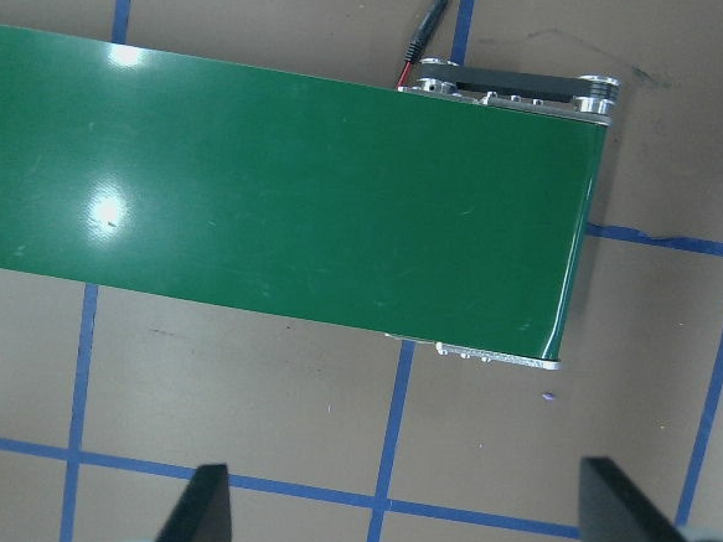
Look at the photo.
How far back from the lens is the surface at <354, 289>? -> Around 35.9 centimeters.
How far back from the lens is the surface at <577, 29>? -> Around 39.9 centimeters.
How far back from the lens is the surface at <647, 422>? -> Around 44.3 centimeters.
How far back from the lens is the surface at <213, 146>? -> Around 35.0 centimeters.
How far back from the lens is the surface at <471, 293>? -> Around 35.9 centimeters.
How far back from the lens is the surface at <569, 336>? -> Around 43.3 centimeters.
